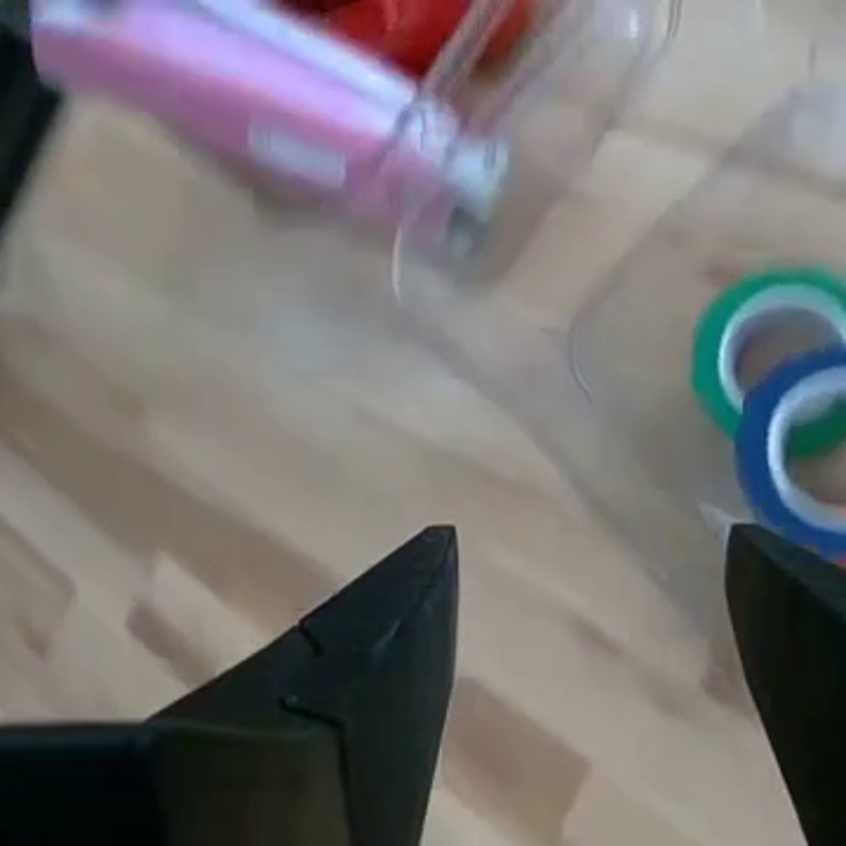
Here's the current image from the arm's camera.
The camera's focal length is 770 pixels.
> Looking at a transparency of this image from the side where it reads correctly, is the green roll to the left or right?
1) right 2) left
1)
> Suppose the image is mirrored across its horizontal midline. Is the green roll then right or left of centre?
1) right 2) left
1)
